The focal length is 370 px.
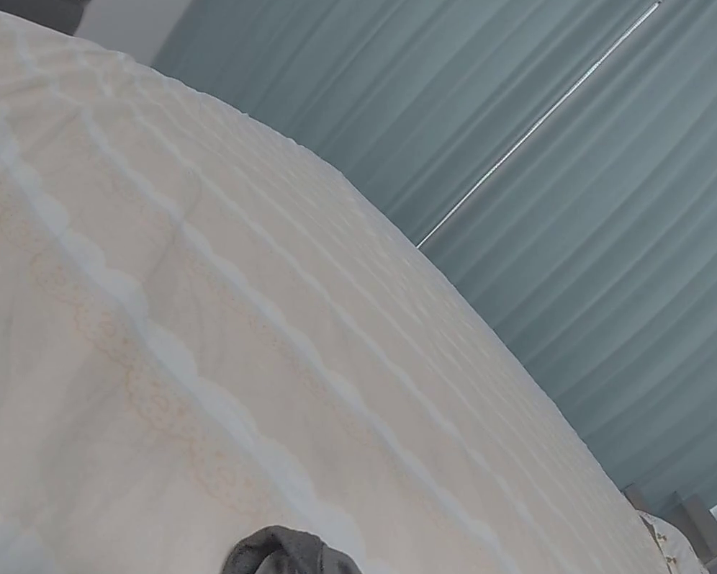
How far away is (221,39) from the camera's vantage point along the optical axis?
1585 millimetres

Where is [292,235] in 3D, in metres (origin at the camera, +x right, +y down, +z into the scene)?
(-0.055, -0.045, 0.319)

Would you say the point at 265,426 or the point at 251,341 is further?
the point at 251,341

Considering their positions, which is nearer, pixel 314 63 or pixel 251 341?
pixel 251 341

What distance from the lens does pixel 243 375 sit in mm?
137

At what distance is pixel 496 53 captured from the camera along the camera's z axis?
4.157 ft

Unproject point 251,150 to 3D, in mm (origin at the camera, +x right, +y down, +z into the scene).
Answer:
(-136, -184, 478)

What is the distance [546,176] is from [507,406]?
1.08 m

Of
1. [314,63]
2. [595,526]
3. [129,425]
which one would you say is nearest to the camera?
[129,425]

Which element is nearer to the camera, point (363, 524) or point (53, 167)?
point (363, 524)

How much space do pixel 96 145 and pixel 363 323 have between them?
219 millimetres

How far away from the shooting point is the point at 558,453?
0.51 meters

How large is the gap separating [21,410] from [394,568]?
0.13 meters

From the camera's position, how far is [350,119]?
1.44m

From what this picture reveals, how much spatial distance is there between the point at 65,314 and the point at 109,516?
2.55 inches

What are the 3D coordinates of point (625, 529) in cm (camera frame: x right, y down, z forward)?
(54.6, 43.8, 55.5)

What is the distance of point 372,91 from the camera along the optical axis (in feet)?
4.62

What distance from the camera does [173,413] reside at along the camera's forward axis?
9.9 cm

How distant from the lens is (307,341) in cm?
19.8

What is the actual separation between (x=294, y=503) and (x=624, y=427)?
5.314ft

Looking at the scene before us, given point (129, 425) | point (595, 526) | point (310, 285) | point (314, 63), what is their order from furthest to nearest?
point (314, 63)
point (595, 526)
point (310, 285)
point (129, 425)

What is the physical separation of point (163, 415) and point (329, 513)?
0.218ft

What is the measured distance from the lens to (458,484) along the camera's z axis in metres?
0.20
